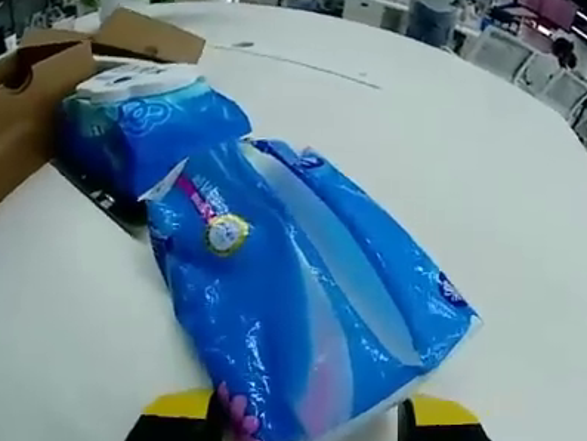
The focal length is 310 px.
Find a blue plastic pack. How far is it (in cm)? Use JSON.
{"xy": [315, 311], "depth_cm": 9.1}
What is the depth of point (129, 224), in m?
0.168
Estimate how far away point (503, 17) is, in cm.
328.0
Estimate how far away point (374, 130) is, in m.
0.283
